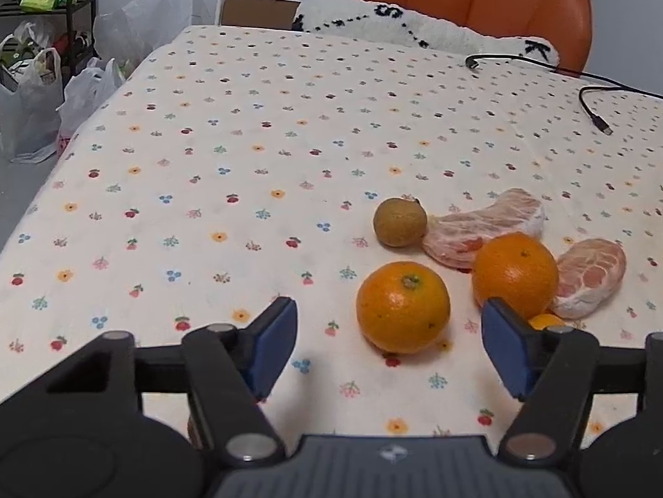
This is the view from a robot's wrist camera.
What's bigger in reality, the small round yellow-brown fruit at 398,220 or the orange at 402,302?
the orange
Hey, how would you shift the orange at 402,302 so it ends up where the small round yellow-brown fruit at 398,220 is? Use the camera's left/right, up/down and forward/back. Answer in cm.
0 centimetres to the left, 3 centimetres up, 6 centimetres forward
